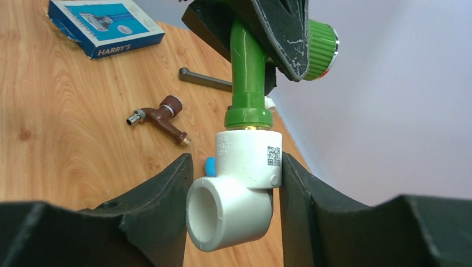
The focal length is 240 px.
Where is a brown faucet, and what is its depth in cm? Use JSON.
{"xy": [165, 116], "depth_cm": 43.2}
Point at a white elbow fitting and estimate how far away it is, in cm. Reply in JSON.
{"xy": [245, 189], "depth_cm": 11.5}
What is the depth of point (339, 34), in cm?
62.1
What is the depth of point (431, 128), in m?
0.49
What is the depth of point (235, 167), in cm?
11.9
